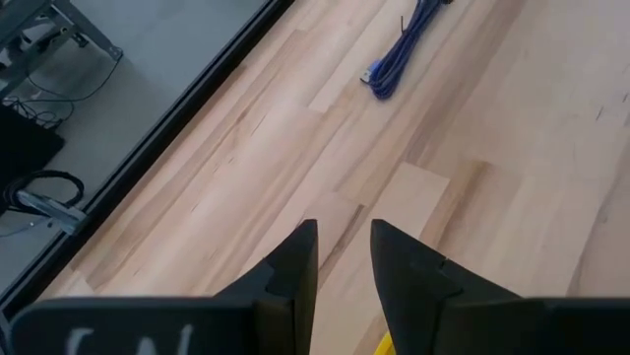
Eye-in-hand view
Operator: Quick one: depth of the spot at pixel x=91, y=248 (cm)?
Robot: 33.0 cm
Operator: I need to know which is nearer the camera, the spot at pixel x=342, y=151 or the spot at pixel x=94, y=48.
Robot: The spot at pixel x=342, y=151
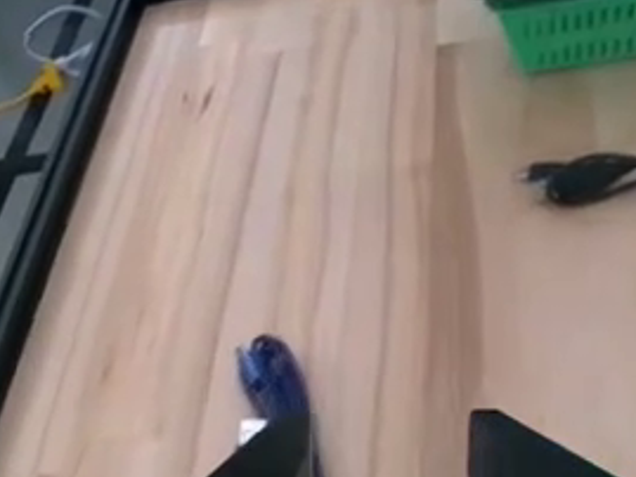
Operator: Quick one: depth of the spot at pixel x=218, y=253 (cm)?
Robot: 46.3 cm
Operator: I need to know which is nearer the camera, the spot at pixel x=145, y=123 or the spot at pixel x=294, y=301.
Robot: The spot at pixel x=294, y=301
